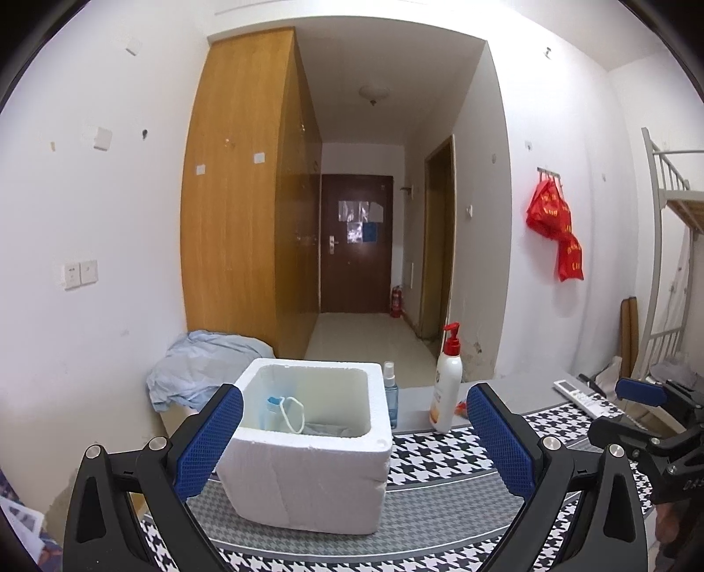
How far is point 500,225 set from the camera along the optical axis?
4.472 ft

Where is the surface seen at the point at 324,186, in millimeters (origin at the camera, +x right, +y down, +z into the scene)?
(-424, -1712, 3614)

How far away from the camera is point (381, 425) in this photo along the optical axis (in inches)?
9.26

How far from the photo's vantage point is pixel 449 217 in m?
2.33

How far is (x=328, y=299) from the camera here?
3.98 metres

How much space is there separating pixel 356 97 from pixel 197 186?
190.2cm

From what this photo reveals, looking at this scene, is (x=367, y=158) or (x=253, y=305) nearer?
(x=253, y=305)

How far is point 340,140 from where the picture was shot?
3381mm

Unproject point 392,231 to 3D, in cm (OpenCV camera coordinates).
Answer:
(55.3, -107.6, 380.0)

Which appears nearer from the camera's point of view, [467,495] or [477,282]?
[467,495]

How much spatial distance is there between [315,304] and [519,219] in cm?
264.6

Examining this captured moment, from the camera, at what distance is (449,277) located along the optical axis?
2.22 meters

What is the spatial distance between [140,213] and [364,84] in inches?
84.85

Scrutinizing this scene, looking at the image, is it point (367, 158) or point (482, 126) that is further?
point (367, 158)

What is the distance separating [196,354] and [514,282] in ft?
5.76

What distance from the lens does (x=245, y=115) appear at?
45.27 inches

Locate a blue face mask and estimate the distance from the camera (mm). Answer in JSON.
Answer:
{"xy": [282, 407], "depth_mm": 327}

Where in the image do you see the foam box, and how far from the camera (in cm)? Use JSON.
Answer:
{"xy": [308, 458], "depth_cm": 20.4}

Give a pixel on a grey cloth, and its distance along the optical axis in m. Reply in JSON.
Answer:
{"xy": [328, 429], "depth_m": 0.351}

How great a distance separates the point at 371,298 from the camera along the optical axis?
4007 millimetres
